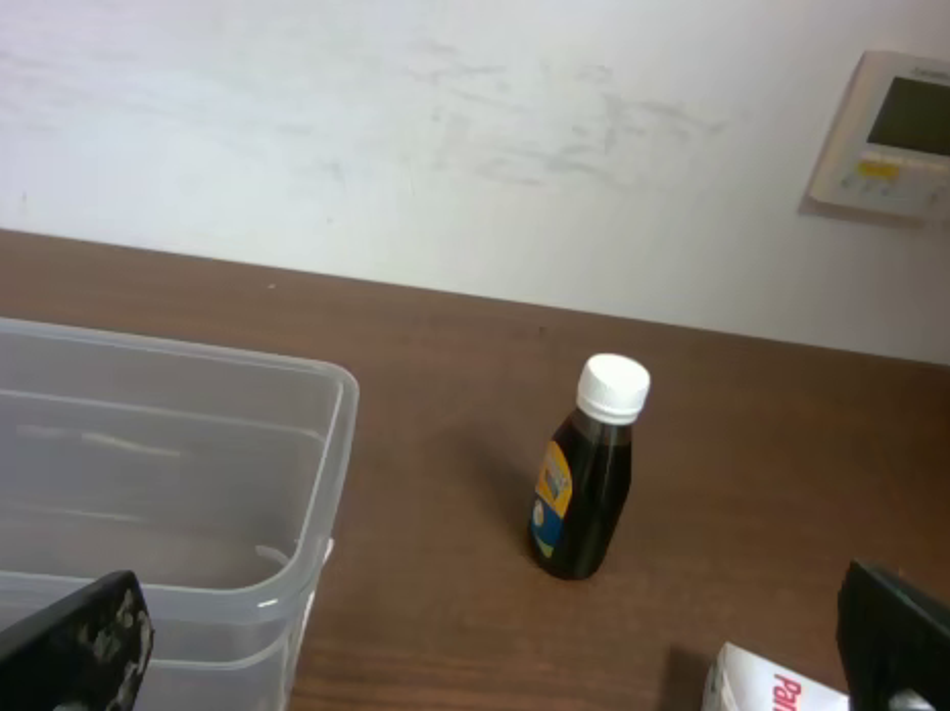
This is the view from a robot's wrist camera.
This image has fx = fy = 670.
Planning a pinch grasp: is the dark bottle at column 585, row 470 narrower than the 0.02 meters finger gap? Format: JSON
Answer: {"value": false}
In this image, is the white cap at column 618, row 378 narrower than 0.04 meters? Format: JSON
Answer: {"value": true}
